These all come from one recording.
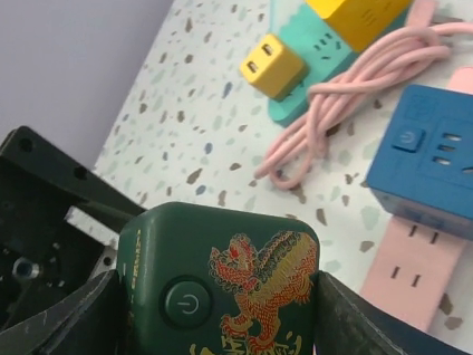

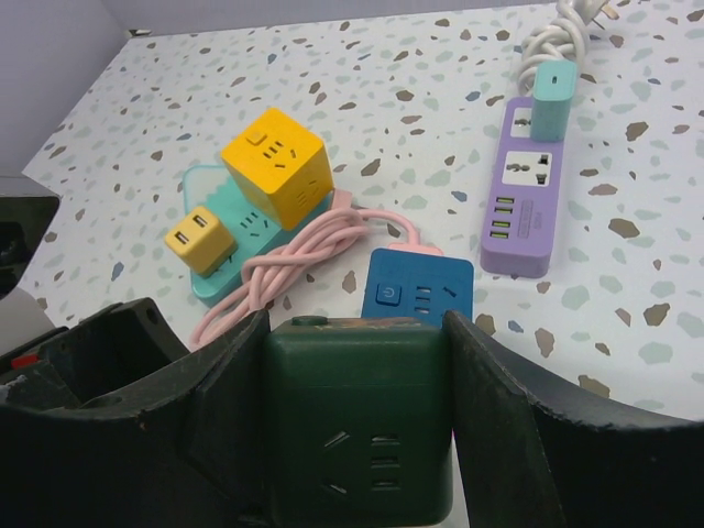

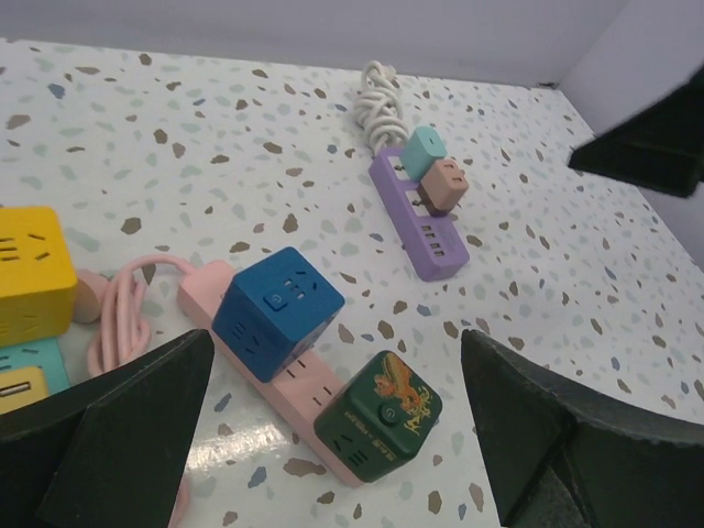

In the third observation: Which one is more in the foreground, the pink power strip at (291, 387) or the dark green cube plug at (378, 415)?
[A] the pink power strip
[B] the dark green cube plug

B

